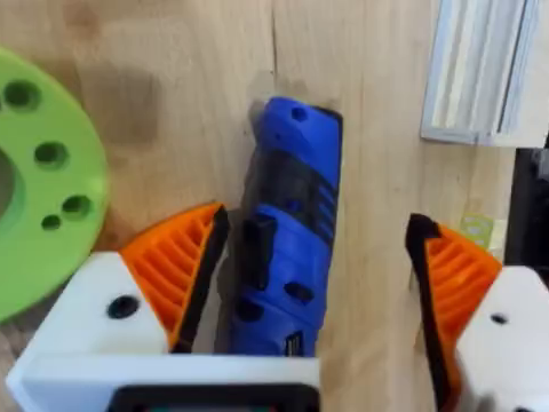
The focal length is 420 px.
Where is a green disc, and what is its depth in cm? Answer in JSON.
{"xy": [1, 102], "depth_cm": 11.9}
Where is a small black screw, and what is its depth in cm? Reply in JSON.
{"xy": [124, 307], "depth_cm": 14.8}
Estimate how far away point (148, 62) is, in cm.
16.4
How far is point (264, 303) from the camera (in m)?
0.188
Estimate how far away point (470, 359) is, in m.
0.139
